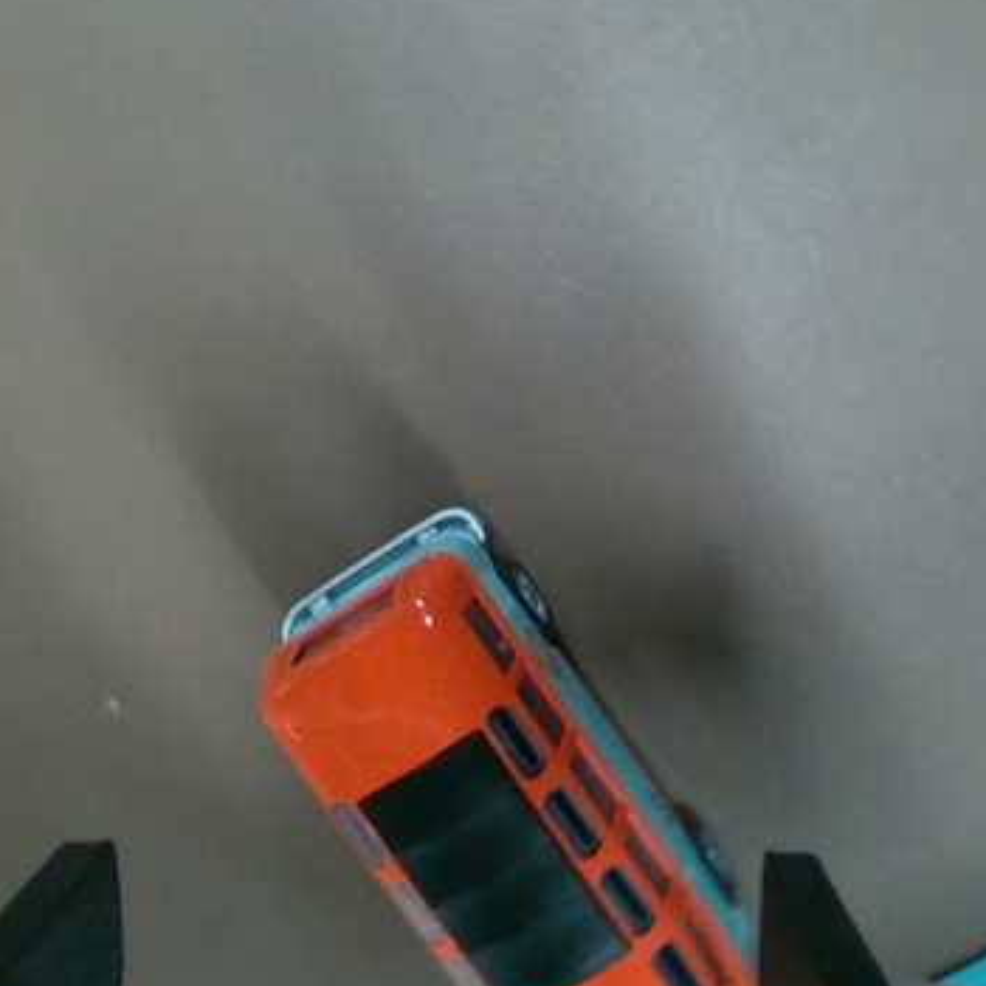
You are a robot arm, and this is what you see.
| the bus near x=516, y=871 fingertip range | 3.1 cm |
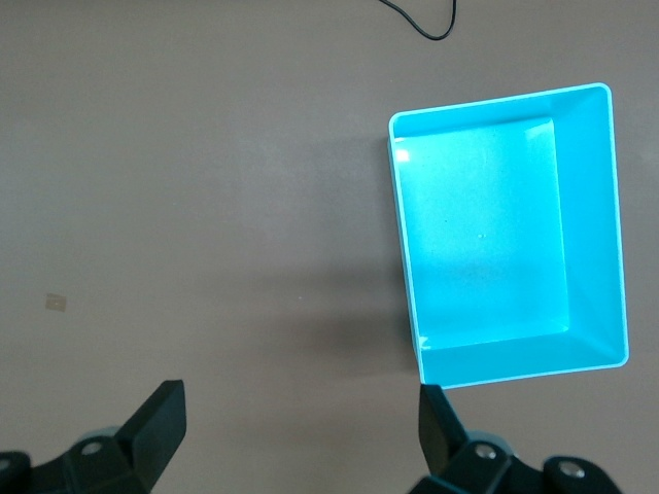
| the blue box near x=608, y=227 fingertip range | 44.8 cm |
